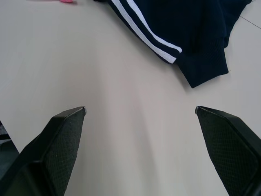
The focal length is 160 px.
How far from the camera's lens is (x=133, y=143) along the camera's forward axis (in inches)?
7.45

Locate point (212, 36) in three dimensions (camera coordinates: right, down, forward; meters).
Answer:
(0.107, -0.079, 0.205)

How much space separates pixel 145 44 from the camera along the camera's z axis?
24.8 cm

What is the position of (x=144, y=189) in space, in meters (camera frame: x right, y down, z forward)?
(0.017, 0.097, 0.169)

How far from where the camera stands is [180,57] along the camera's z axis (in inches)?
8.48

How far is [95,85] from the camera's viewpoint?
22.0cm

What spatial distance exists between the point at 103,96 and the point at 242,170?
17.3 cm

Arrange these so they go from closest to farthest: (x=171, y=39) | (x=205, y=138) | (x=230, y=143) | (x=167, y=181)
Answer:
(x=230, y=143) < (x=205, y=138) < (x=167, y=181) < (x=171, y=39)

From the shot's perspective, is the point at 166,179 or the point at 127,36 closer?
the point at 166,179

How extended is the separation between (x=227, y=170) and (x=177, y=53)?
0.167m

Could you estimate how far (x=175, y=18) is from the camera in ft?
0.760

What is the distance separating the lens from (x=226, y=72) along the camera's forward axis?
0.204 m

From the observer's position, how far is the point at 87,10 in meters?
0.280

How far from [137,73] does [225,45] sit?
14.3 centimetres

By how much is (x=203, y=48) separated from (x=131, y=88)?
10.8 centimetres

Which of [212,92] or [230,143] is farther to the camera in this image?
[212,92]

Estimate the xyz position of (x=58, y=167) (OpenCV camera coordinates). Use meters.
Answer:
(-0.028, 0.028, 0.064)

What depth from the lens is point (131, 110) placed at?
0.206 meters

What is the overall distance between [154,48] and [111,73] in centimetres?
6.8

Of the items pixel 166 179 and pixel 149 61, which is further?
pixel 149 61

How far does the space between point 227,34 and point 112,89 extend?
0.677ft

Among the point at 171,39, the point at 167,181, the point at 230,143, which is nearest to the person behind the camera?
the point at 230,143

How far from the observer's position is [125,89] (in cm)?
21.8
